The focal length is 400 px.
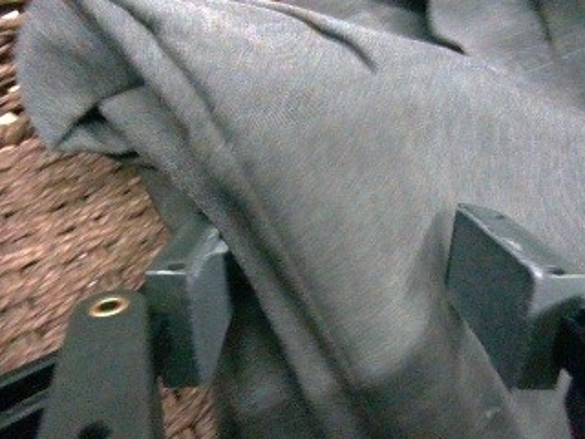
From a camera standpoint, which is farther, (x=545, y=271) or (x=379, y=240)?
(x=379, y=240)

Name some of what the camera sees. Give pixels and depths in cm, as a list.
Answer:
- cloth [361, 119]: 10.1 cm

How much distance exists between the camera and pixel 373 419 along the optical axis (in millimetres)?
89

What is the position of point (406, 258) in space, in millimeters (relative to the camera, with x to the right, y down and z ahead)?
(28, 10, 97)

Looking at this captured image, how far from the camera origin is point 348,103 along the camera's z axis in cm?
10.0

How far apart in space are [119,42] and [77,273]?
0.280 ft

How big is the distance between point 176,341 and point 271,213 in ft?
0.109

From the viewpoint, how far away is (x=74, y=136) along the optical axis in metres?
0.109

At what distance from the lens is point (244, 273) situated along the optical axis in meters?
0.094

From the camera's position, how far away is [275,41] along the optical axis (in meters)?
0.100

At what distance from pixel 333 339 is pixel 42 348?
0.100 meters

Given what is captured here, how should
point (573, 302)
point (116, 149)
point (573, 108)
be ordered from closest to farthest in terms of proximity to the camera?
point (573, 302) < point (116, 149) < point (573, 108)

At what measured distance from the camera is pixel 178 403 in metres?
0.124

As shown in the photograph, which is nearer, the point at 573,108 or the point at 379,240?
the point at 379,240

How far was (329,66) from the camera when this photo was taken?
0.102 m

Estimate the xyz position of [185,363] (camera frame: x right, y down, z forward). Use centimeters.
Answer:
(-2.0, 2.7, 7.4)

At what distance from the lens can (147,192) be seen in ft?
0.512

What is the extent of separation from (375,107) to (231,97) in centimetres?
3.9
